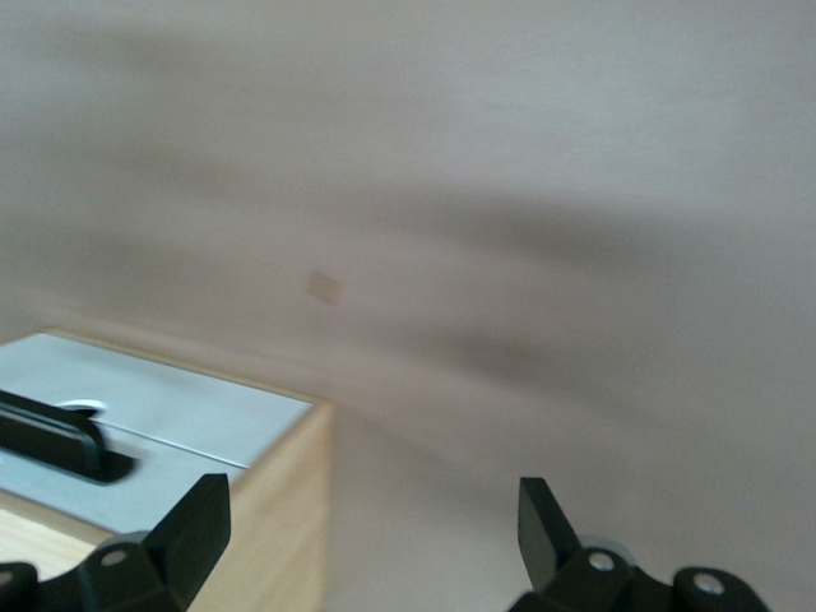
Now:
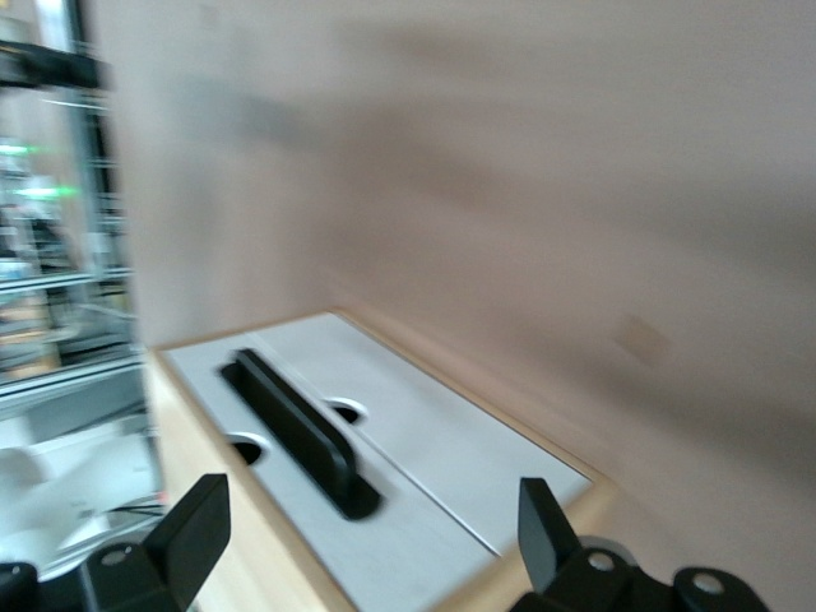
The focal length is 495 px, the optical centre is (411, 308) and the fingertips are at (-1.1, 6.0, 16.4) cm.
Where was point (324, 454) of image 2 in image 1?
[67, 441]
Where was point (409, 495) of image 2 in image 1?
[162, 452]
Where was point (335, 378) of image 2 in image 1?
[63, 386]
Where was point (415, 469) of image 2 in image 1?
[163, 434]
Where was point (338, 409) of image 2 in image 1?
[73, 411]
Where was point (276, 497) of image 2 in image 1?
[19, 493]
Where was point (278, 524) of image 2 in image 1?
[32, 510]
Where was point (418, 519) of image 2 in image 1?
[173, 465]
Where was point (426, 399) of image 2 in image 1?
[161, 382]
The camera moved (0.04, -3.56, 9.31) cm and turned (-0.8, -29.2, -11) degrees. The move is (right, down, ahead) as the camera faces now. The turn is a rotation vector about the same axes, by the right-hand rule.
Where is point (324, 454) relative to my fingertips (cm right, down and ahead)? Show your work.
Same point in image 1: (67, 441)
Lens distortion: small
Without the rotation = (67, 441) rotated by (0.8, 29.2, 11) degrees = (348, 376)
Shift in y = 376 - 454 = -78 px
Pixels from centre = 376 - 308 = 68 px
Depth = (focal length * move down - pixels from centre * move ahead) / shift = (495 * (-3.56) - 68 * 9.31) / (-78) = (-1762.2 - 633.08) / (-78) = -2395.28 / (-78) = 30.7 cm
Right of the camera = (x - centre x) * depth / focal length = (324 - 411) * 30.7 / 495 = -5.4 cm
Down from the camera = (y - centre y) * depth / focal length = (454 - 308) * 30.7 / 495 = 9.1 cm
From the fingertips = (right, down, depth) - fingertips = (-5.4, 9.1, 30.7) - (-1.1, 6.0, 16.4) = (-4.3, 3.1, 14.3) cm
Between the fingers? no
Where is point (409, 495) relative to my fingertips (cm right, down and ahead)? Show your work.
Same point in image 1: (162, 452)
Lens distortion: small
Without the rotation = (162, 452) rotated by (0.8, 29.2, 11) degrees = (413, 407)
Shift in y = 407 - 495 = -88 px
Pixels from centre = 407 - 308 = 99 px
Depth = (focal length * move down - pixels from centre * move ahead) / shift = (495 * (-3.56) - 99 * 9.31) / (-88) = (-1762.2 - 921.69) / (-88) = -2683.89 / (-88) = 30.5 cm
Right of the camera = (x - centre x) * depth / focal length = (409 - 411) * 30.5 / 495 = -0.1 cm
Down from the camera = (y - centre y) * depth / focal length = (495 - 308) * 30.5 / 495 = 11.5 cm
From the fingertips = (right, down, depth) - fingertips = (-0.1, 11.5, 30.5) - (-1.1, 6.0, 16.4) = (1.0, 5.5, 14.1) cm
Between the fingers? no
